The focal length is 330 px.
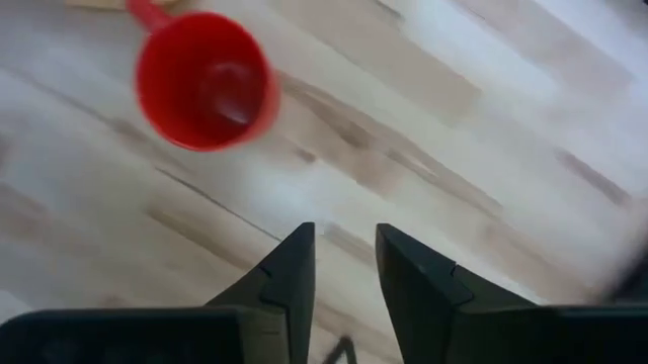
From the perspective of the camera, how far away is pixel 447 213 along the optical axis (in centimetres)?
31.6

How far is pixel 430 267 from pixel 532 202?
29.9 centimetres

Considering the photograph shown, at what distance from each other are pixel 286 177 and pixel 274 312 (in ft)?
0.86

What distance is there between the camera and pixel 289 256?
0.258ft

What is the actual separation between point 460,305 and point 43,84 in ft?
1.24

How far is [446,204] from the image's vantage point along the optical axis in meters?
0.31

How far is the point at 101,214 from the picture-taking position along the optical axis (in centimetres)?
31.1

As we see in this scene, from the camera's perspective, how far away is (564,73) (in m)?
0.30

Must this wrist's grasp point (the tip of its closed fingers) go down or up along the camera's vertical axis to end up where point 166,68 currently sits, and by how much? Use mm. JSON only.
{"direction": "up", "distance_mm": 99}

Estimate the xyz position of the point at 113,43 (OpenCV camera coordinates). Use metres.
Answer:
(-0.186, -0.123, 0.288)

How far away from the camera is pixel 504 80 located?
29.8 centimetres

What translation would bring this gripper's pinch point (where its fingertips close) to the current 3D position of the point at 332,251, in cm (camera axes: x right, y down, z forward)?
(-0.2, 4.8, 21.1)

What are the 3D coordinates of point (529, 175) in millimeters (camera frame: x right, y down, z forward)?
(196, -7, 311)

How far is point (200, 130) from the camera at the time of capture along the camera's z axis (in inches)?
10.40

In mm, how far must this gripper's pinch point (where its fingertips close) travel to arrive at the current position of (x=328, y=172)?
201

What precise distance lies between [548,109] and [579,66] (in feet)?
0.15

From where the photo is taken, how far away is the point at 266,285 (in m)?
0.06

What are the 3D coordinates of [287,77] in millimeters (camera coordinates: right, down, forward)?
(-33, -95, 295)

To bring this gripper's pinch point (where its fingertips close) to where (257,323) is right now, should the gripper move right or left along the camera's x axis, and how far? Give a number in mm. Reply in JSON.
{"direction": "left", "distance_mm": 17}

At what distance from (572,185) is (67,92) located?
18.88 inches

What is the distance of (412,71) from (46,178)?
355 millimetres

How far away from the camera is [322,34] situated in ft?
0.95
